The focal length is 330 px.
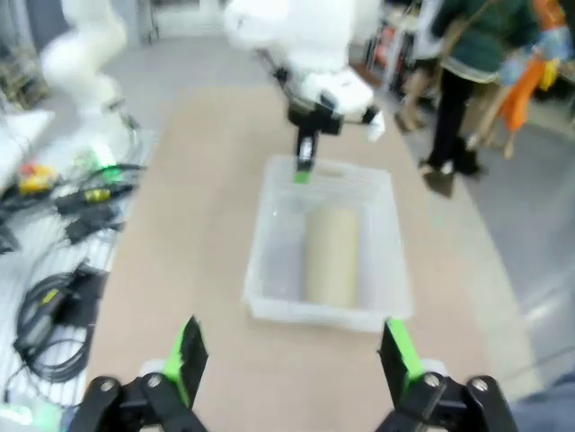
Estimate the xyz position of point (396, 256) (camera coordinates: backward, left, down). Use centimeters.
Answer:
(-44.7, -15.2, 3.7)

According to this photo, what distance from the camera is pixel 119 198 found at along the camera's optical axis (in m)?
0.74

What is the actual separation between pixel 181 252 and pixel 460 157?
212.3cm

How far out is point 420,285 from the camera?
496 millimetres

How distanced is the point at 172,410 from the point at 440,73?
1985 millimetres

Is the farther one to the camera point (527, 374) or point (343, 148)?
point (527, 374)

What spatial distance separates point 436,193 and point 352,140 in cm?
143.8

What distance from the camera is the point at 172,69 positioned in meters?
2.71

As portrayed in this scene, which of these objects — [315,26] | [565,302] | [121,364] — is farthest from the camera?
[565,302]

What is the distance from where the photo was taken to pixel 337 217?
1.612ft

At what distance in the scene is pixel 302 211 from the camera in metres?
0.58

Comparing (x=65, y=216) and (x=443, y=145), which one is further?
(x=443, y=145)

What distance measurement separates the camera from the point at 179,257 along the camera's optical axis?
49.2cm

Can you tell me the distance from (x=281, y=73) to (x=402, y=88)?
2.74 meters

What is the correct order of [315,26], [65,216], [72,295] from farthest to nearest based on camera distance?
[65,216]
[72,295]
[315,26]

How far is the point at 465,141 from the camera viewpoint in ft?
6.54

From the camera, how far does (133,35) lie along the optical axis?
3011mm

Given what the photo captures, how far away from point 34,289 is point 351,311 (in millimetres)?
645

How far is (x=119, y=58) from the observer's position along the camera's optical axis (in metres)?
2.93

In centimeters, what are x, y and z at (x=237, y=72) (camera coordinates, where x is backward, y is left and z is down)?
(-271.2, 47.5, -143.8)

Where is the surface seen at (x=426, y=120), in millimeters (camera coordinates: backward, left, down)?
(-2559, -1190, -958)

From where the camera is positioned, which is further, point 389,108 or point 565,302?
point 389,108

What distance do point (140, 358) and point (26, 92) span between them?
355.8 cm
